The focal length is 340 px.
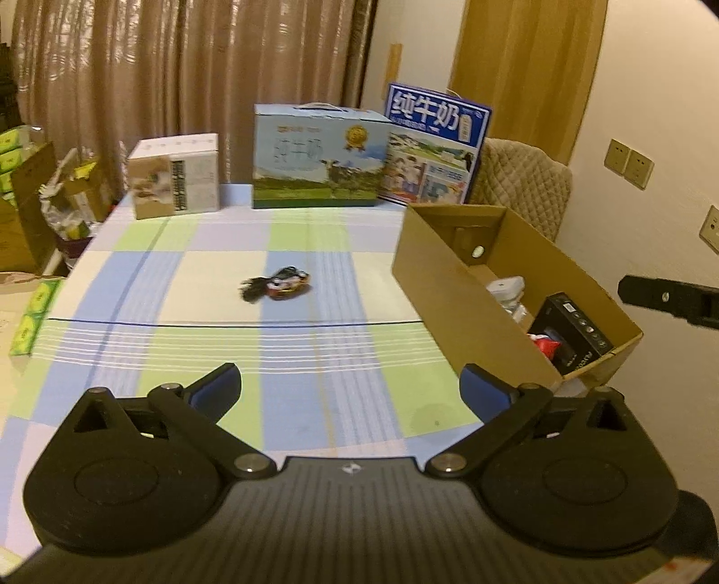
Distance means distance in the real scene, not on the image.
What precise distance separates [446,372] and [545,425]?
1.097 ft

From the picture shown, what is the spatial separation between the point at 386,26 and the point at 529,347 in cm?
127.1

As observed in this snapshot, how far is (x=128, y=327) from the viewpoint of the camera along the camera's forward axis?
373 millimetres

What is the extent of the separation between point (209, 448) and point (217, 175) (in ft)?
2.027

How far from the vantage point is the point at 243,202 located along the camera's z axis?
66.9 cm

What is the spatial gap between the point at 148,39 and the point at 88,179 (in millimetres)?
755

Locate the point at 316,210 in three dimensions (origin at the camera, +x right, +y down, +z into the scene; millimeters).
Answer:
(-73, -159, 688)

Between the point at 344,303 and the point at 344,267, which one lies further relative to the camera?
the point at 344,267

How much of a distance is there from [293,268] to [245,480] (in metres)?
0.446

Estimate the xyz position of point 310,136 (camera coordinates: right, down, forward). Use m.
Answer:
(-0.078, -0.283, 0.589)

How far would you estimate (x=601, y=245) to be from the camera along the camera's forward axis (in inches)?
30.83

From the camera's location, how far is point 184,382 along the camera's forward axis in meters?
0.333

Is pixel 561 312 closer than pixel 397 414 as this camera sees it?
No

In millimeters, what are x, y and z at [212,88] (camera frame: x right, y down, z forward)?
(-620, -881, 1216)

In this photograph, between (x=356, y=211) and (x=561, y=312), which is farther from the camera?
(x=356, y=211)

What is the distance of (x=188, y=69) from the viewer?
3.568 ft

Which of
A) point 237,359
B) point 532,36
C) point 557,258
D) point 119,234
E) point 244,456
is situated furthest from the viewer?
point 532,36

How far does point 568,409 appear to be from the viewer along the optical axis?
7.8cm

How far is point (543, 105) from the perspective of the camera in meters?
0.731

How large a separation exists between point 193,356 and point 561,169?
1.044 meters

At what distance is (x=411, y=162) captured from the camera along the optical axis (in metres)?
0.699

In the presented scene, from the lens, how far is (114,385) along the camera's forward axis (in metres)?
0.304

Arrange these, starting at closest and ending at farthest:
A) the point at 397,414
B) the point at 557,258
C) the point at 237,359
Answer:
the point at 397,414, the point at 237,359, the point at 557,258
